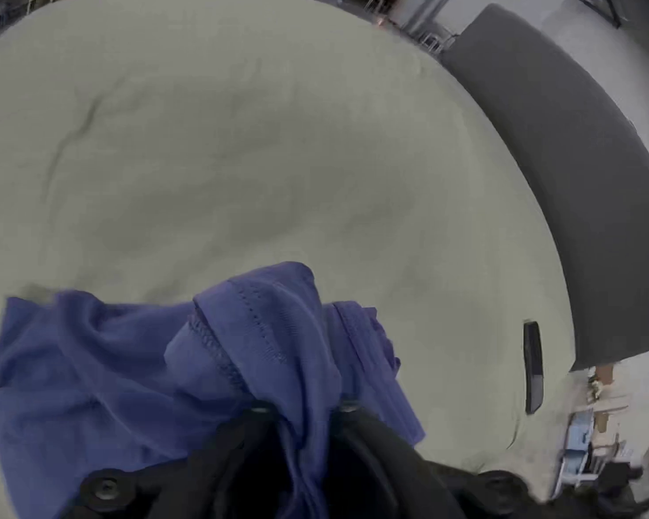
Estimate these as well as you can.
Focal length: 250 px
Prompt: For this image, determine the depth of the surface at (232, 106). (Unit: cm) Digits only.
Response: 23.2

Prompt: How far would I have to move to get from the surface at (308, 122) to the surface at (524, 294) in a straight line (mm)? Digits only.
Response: 434

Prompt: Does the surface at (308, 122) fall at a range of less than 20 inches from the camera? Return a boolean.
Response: True

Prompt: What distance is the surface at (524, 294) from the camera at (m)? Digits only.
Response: 0.353

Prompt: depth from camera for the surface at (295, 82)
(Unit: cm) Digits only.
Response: 28.2

